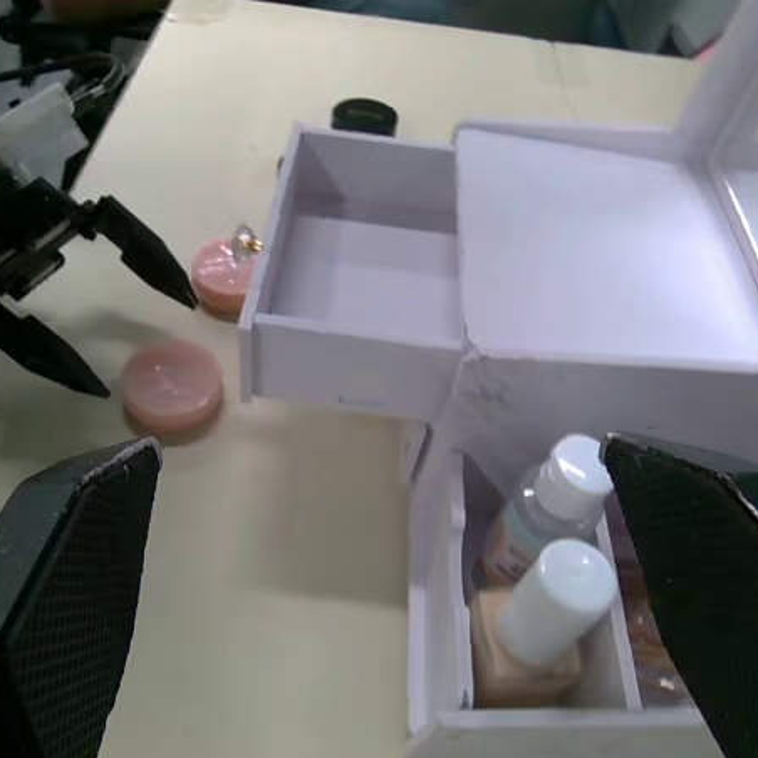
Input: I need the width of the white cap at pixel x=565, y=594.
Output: ~2.4 centimeters
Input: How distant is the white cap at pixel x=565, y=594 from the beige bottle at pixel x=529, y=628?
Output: ~2.1 centimeters
